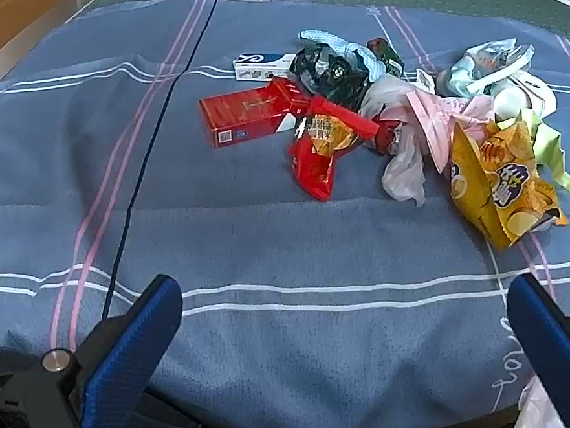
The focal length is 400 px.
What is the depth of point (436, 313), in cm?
25.5
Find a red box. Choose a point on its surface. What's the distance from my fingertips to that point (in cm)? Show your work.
Where the fingertips would meet: at (342, 271), depth ≈ 13.1 cm
Red box: at (238, 116), depth ≈ 36.5 cm
Ahead = object depth - fingertip depth = 36.5 - 13.1 = 23.4 cm
Right of the fingertips ≈ -9.8 cm
Down from the fingertips ≈ -8.3 cm
Total distance = √(ahead² + right² + down²) = √(23.4² + (-9.8)² + (-8.3)²) = 26.7 cm
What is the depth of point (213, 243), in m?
0.276
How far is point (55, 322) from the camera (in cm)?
18.9
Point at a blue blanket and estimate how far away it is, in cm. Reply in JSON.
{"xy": [353, 318], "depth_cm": 24.7}
